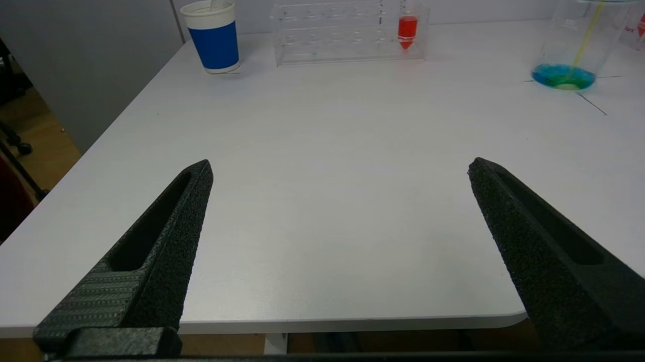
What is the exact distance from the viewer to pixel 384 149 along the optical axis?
350 millimetres

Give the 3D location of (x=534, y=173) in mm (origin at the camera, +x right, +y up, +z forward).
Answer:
(201, 7, 309)

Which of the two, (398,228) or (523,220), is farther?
(398,228)

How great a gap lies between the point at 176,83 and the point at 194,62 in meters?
0.074

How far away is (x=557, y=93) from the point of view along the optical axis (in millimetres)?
420

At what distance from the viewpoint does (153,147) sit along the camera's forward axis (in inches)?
14.84

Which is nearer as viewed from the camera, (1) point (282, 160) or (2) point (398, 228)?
(2) point (398, 228)

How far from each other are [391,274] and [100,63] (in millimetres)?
877

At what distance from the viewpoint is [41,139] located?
2.075 metres

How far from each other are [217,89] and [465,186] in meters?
0.365

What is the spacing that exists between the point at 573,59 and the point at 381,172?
0.316m

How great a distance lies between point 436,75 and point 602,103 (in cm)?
20.0

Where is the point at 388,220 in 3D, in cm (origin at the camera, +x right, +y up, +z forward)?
(5.6, -3.3, 27.8)

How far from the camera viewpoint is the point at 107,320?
6.3cm

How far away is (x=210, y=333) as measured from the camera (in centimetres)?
22.8

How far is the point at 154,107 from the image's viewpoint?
448mm

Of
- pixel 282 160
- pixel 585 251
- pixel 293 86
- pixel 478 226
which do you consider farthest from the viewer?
pixel 293 86

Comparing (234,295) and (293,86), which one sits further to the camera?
(293,86)

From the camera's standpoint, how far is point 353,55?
54.0 cm

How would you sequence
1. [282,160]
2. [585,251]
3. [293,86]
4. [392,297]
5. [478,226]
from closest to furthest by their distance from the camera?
[585,251], [392,297], [478,226], [282,160], [293,86]

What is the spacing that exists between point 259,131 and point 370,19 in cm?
36.9

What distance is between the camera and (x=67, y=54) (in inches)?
30.20

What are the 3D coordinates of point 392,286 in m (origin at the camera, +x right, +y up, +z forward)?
(0.050, -0.075, 0.233)
